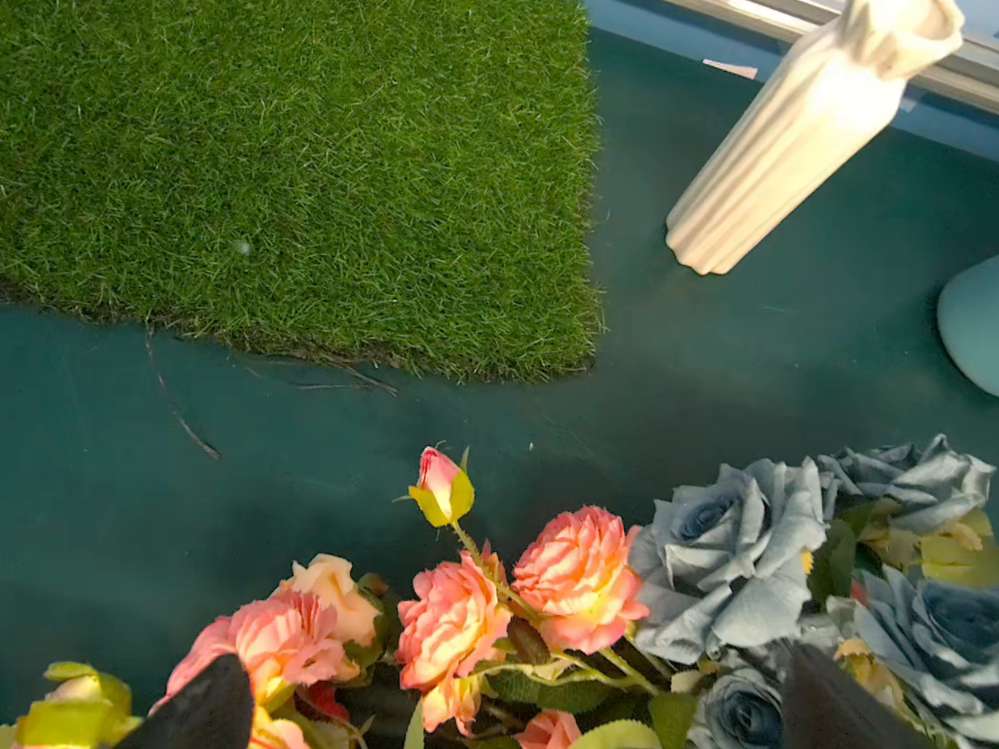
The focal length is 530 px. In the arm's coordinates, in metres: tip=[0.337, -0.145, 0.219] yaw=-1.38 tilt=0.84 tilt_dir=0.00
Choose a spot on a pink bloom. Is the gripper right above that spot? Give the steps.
Pink bloom: pixel (575, 581)
Going straight down, the gripper lands at: (446, 601)
Error right in the picture ≈ 0.058 m
Error up in the picture ≈ 0.007 m
Picture right, in the arm's axes = (cos(yaw), sin(yaw)) = (cos(-1.38), sin(-1.38)) = (0.190, -0.982)
Picture up, in the arm's axes = (-sin(yaw), cos(yaw)) = (0.982, 0.190)
Move = error right * picture right + error up * picture up = 0.058 * (0.190, -0.982) + 0.007 * (0.982, 0.190) = (0.018, -0.056) m
Goal = tip + move = (0.337, -0.145) + (0.018, -0.056) = (0.355, -0.201) m
Length of the move = sqrt(0.018^2 + (-0.056)^2) = 0.059 m
Lined up (within 0.02 m)? 0.059 >= 0.02, so no
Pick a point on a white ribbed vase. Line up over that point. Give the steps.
White ribbed vase: pixel (825, 105)
Going straight down, the gripper lands at: (446, 601)
Error right in the picture ≈ 0.155 m
Error up in the picture ≈ 0.195 m
Picture right, in the arm's axes = (cos(yaw), sin(yaw)) = (cos(-1.38), sin(-1.38)) = (0.190, -0.982)
Picture up, in the arm's axes = (-sin(yaw), cos(yaw)) = (0.982, 0.190)
Move = error right * picture right + error up * picture up = 0.155 * (0.190, -0.982) + 0.195 * (0.982, 0.190) = (0.221, -0.115) m
Goal = tip + move = (0.337, -0.145) + (0.221, -0.115) = (0.558, -0.260) m
Length of the move = sqrt(0.221^2 + (-0.115)^2) = 0.249 m
Lined up already (within 0.02 m)? 0.249 >= 0.02, so no
